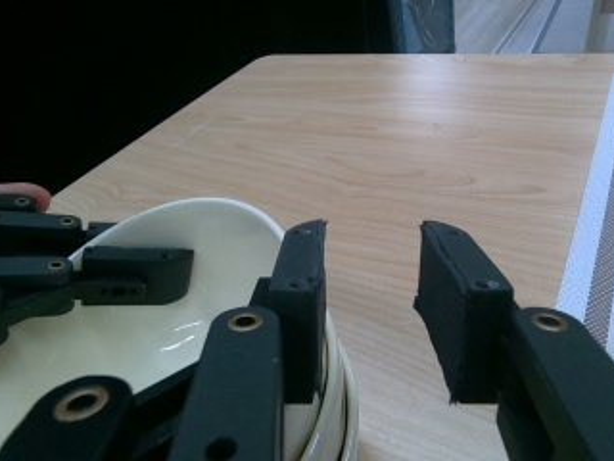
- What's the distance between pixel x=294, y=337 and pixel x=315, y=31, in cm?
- 152.1 cm
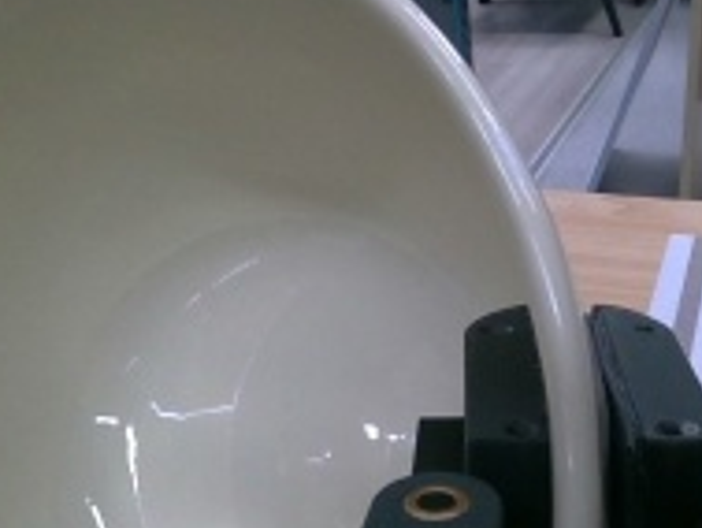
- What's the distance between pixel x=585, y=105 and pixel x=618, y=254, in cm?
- 220.0 cm
